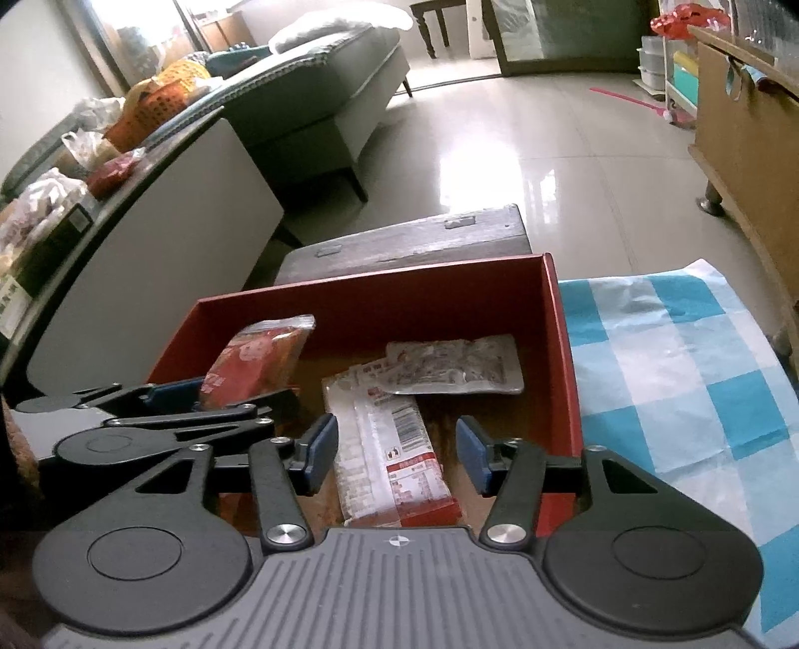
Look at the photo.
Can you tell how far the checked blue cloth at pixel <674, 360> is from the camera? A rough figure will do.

20 centimetres.

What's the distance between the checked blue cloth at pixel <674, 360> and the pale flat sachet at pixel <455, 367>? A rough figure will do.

15 centimetres.

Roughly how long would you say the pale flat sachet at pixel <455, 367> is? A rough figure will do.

9 centimetres.

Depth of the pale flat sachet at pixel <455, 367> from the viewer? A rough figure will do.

23 centimetres.

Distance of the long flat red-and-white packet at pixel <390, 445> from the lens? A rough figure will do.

20 centimetres.

